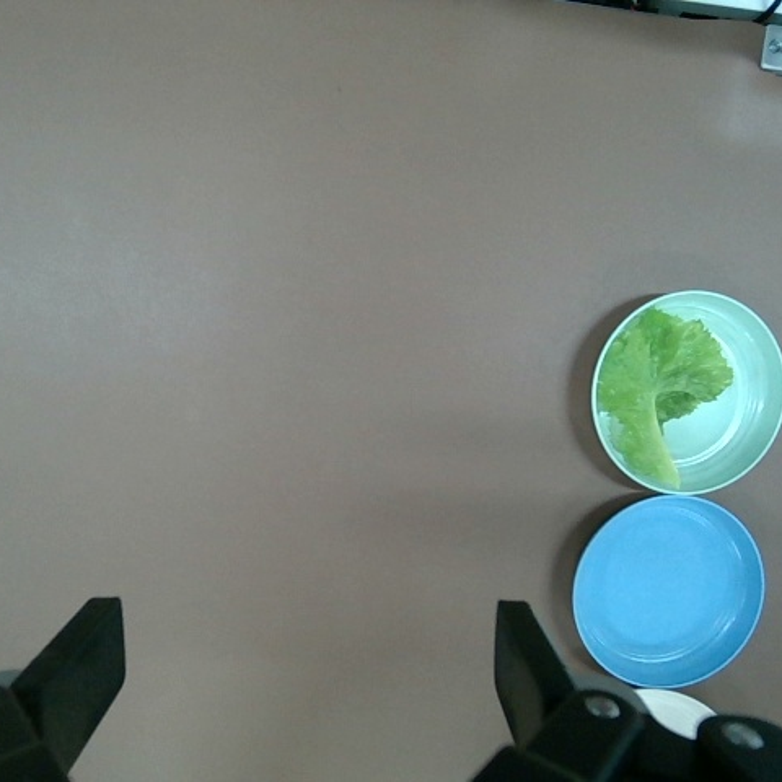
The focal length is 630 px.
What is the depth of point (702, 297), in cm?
60.4
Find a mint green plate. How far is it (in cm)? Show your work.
Pixel: (719, 443)
Endpoints: (689, 290), (689, 494)
Apparent size = 494 − 290 = 204 px
Actual size ≈ 19.9 cm
Distance = focal length × actual size / apparent size = 630 × 19.9 / 204 = 61.5 cm
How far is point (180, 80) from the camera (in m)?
0.576
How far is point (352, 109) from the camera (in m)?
0.589
